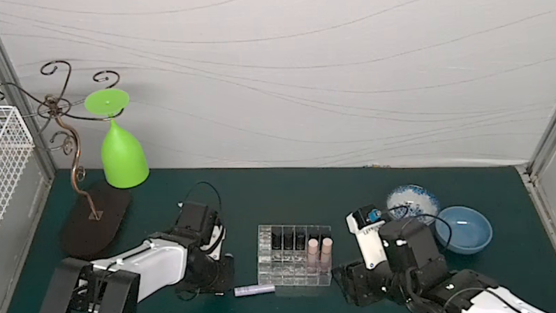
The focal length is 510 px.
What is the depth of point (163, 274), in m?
0.68
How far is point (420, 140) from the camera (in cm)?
121.3
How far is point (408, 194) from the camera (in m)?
1.14
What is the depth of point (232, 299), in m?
1.00
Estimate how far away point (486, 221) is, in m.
1.09
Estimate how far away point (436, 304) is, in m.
0.64
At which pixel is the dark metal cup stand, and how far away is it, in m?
(95, 222), 1.114 m
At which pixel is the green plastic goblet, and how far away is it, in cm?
(125, 164), 93.8 cm
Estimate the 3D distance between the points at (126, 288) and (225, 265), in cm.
38.7
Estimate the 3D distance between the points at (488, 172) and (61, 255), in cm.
100.9
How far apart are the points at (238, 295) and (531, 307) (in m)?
0.56
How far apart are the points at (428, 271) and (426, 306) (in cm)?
4.8
